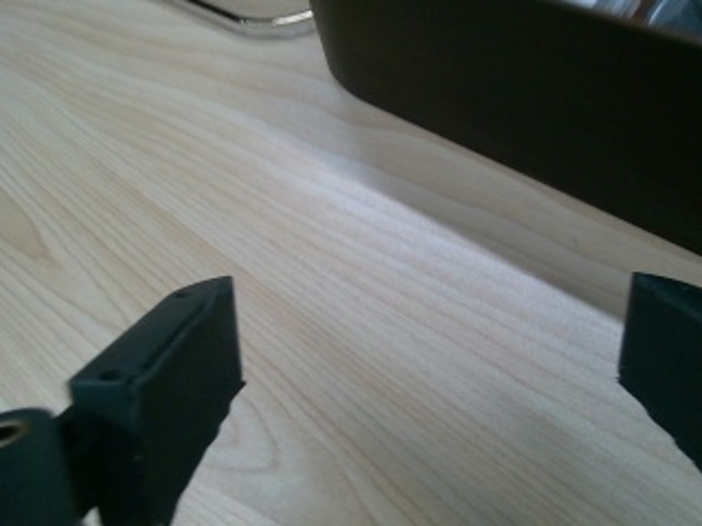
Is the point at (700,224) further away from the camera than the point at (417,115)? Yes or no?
no
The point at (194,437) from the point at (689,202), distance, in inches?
~5.1 in
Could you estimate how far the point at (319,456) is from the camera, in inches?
~5.1 in
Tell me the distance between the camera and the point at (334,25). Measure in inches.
~6.5 in
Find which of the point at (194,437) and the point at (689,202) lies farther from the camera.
the point at (689,202)
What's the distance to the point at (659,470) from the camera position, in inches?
~4.4 in
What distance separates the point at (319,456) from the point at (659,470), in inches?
~3.4 in
